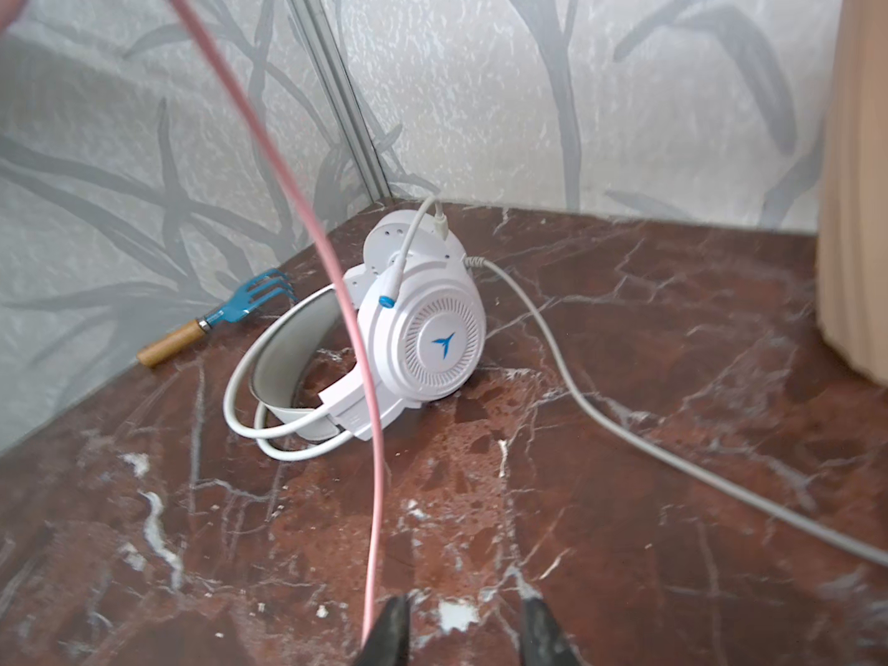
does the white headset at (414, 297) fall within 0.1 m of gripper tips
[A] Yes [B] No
[B]
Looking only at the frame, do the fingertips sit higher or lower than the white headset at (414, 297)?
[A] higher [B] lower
[B]
